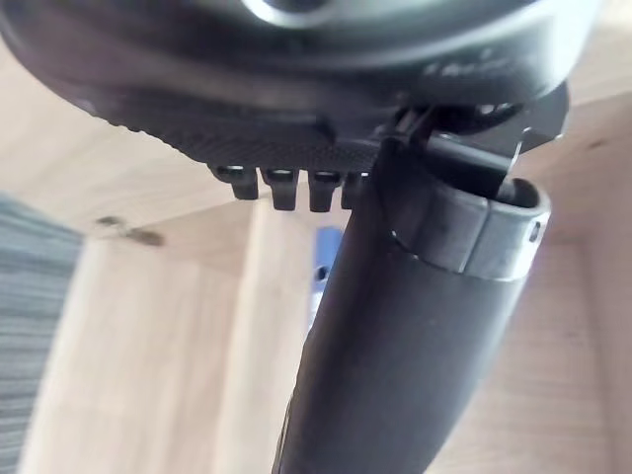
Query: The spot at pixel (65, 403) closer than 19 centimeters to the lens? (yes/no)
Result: no
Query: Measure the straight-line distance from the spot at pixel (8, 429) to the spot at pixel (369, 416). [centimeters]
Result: ~69.9 centimeters
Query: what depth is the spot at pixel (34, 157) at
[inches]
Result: ~14.0 inches
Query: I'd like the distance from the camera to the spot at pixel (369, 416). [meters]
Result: ~0.056 meters
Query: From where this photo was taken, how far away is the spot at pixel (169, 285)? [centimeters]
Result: ~61.4 centimeters
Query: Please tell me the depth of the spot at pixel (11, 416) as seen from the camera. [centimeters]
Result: ~46.1 centimeters
